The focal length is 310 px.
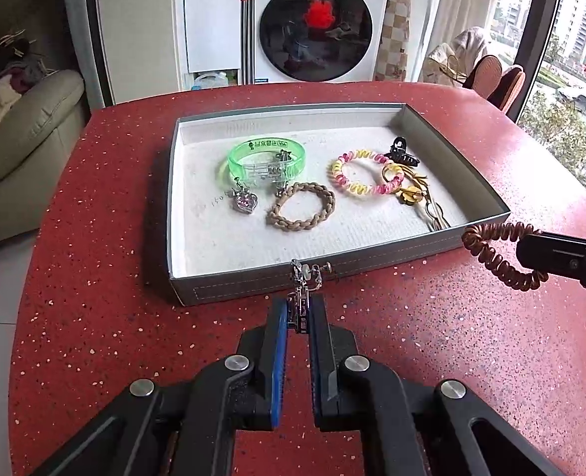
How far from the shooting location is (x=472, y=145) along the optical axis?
1.237 ft

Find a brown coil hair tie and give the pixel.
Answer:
(495, 255)

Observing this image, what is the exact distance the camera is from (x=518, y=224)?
139mm

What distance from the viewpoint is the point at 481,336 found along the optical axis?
0.19m

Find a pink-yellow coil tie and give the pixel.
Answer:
[366,175]

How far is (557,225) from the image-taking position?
0.922 ft

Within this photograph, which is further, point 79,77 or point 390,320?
point 79,77

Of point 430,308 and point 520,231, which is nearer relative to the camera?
point 520,231

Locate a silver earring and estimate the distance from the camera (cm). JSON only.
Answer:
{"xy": [303, 277], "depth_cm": 13.6}

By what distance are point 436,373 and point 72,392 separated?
248mm

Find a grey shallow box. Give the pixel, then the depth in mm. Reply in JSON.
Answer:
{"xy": [246, 287], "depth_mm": 199}

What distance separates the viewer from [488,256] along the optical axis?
13.9 centimetres

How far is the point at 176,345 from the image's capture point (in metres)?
0.18

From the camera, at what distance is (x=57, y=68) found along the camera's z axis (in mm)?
761

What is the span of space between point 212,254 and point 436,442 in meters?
0.20

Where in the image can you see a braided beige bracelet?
[301, 206]

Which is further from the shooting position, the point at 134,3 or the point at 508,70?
the point at 508,70

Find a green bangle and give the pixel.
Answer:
(267, 163)

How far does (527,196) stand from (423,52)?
4.701ft

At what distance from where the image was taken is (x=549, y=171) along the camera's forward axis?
0.36 m

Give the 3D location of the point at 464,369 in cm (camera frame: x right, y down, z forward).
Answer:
(11.9, 9.4, 17.8)

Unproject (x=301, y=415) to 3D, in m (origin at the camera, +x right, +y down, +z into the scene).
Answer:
(0.004, 0.105, 0.161)

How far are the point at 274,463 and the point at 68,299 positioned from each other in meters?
0.19
